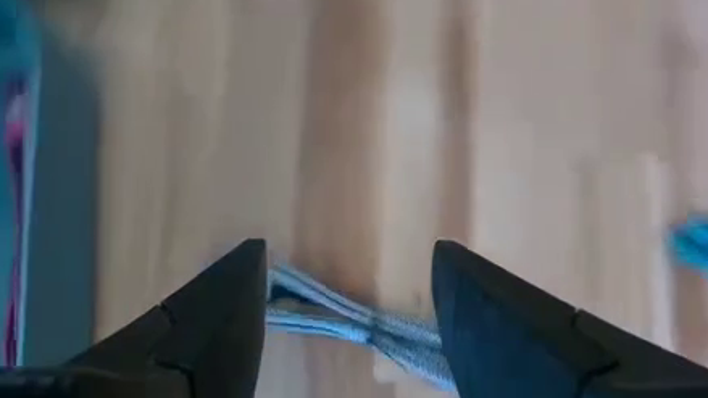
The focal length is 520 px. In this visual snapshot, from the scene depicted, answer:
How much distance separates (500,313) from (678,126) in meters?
0.234

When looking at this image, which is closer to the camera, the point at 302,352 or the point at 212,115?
the point at 302,352

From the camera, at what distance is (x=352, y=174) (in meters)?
0.270

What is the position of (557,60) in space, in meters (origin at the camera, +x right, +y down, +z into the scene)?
(0.102, -0.071, 0.273)

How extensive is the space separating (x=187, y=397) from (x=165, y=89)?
0.253m

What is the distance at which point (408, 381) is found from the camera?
0.831ft

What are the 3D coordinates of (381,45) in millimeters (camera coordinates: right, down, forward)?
(14, -82, 280)

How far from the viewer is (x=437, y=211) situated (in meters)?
0.265

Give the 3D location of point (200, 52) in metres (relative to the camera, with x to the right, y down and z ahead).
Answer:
(-0.087, -0.083, 0.285)

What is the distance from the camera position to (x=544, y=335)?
0.233 feet

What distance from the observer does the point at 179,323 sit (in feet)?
0.225

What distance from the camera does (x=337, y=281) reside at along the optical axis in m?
0.262

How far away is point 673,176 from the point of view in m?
0.261

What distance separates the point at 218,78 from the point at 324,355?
0.158 m

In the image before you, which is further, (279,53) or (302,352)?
(279,53)

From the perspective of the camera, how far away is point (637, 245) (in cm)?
25.7

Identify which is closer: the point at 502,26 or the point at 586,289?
the point at 586,289

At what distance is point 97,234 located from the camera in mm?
270

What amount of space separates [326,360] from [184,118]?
0.148 meters

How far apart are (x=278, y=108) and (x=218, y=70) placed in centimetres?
4.2

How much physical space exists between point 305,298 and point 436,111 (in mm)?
116
